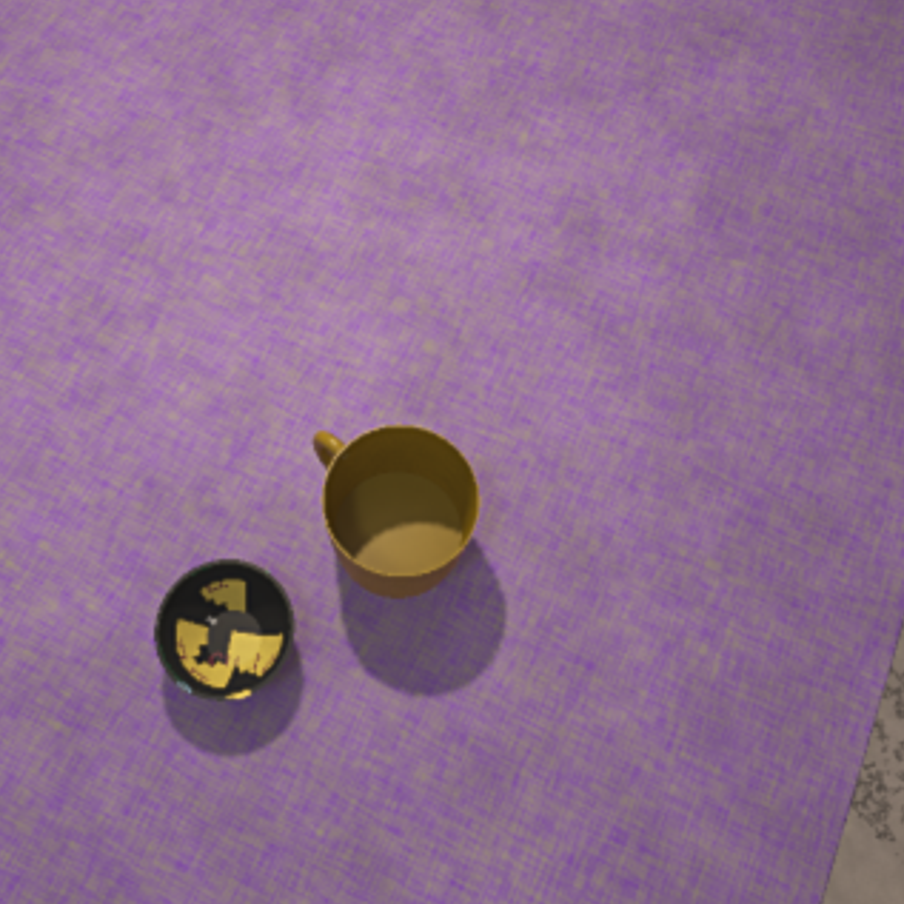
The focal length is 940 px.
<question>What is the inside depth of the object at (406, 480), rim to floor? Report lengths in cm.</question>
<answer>8.0</answer>
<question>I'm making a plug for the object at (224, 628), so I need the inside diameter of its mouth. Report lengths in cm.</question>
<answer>8.1</answer>
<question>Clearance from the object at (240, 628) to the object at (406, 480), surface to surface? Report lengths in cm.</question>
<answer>3.9</answer>
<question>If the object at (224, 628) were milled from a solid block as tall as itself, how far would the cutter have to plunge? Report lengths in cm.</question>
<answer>4.0</answer>
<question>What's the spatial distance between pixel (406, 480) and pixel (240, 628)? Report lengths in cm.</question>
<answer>14.8</answer>
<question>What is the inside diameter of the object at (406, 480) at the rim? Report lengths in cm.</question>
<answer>9.2</answer>
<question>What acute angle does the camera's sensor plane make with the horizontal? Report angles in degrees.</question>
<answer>20</answer>
